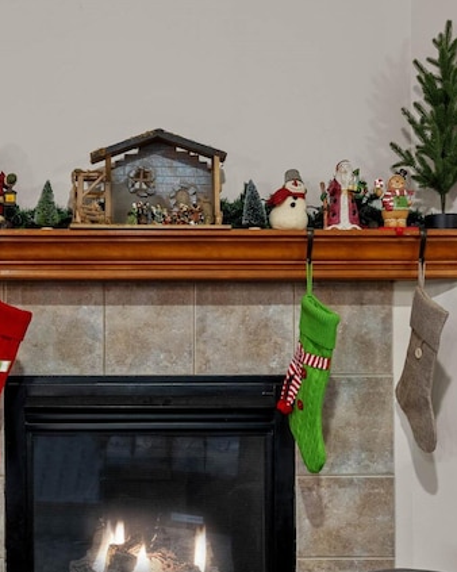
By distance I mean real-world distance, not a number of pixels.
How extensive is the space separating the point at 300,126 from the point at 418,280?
0.60 metres

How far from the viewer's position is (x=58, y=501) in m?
2.80

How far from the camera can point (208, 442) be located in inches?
112

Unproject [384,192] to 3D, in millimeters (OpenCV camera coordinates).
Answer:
(451, -268, 2832)

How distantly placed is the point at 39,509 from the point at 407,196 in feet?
4.69

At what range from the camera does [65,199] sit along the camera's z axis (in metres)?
2.86

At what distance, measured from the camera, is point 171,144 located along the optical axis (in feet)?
9.15

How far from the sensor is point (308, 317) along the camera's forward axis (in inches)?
104

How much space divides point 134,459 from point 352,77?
134 centimetres

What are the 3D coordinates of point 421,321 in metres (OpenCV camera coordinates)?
(0.53, 0.10, 2.69)

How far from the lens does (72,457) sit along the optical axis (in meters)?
2.80

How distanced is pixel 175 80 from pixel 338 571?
1559 millimetres

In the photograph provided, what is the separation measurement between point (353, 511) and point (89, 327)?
961 mm

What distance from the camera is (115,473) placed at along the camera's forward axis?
9.28 feet

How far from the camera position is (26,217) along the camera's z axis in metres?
2.77

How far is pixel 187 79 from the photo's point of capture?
9.66 feet

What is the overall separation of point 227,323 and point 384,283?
485 mm

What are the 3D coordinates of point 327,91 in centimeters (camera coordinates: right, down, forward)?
(30, -59, 298)
